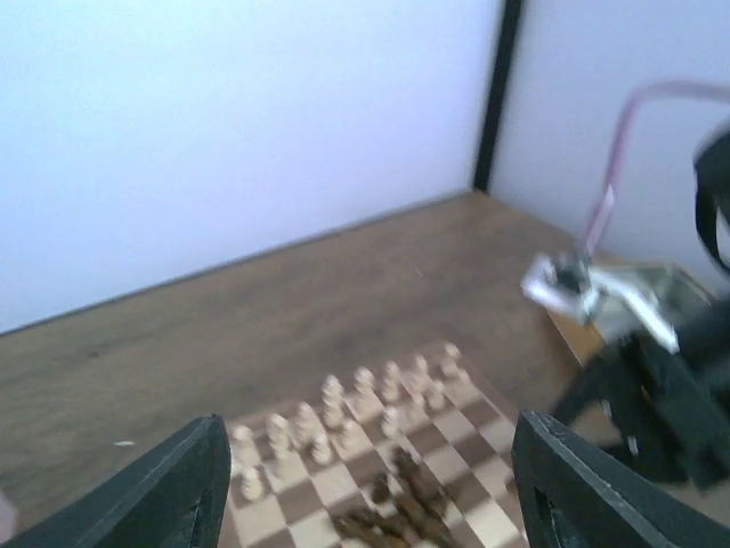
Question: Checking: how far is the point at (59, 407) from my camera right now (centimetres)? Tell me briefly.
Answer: Looks like 44.9 cm.

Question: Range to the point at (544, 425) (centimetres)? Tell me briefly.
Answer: Close to 8.3 cm.

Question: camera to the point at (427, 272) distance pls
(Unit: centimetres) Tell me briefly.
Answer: 67.0 cm.

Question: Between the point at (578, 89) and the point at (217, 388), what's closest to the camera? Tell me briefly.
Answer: That's the point at (217, 388).

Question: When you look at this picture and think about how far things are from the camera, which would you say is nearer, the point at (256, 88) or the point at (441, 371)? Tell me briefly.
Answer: That would be the point at (441, 371).

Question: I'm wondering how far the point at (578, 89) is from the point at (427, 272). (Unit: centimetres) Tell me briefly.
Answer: I'd say 41.4 cm.

